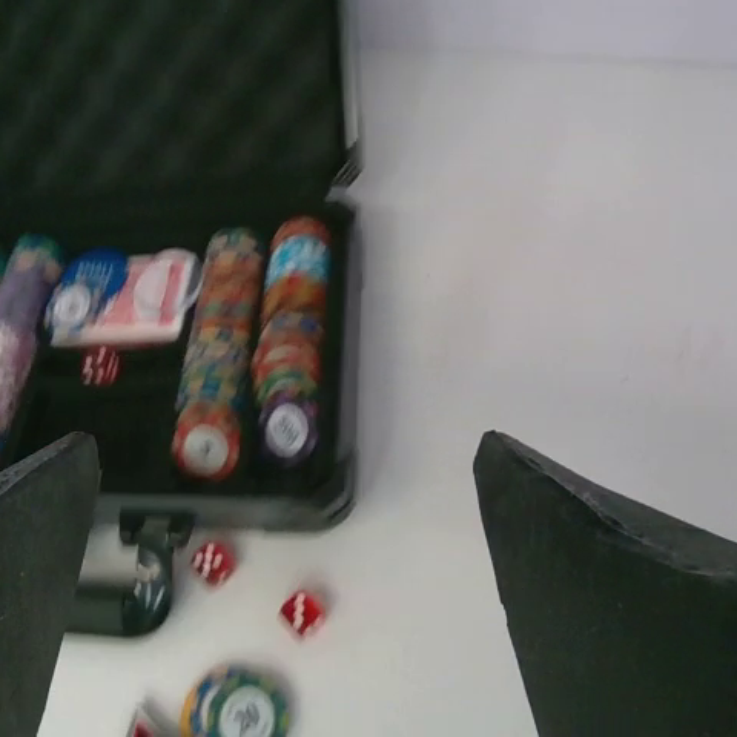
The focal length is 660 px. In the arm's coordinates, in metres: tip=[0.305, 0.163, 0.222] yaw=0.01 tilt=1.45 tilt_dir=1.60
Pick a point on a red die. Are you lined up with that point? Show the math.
Red die: pixel (214, 559)
Going straight down, the gripper lands at: (373, 631)
Offset right in the image ~ -0.084 m
Offset up in the image ~ 0.039 m
Image right, in the arm's axes = (cos(yaw), sin(yaw)) = (cos(0.01), sin(0.01)) = (1.000, 0.010)
Image up, in the arm's axes = (-sin(yaw), cos(yaw)) = (-0.010, 1.000)
Move = offset right * image right + offset up * image up = -0.084 * (1.000, 0.010) + 0.039 * (-0.010, 1.000) = (-0.084, 0.038) m
New position = tip + move = (0.305, 0.163) + (-0.084, 0.038) = (0.221, 0.201) m
Distance to move = sqrt((-0.084)**2 + 0.038**2) = 0.092 m
Lined up (within 0.02 m)? 0.092 >= 0.02, so no
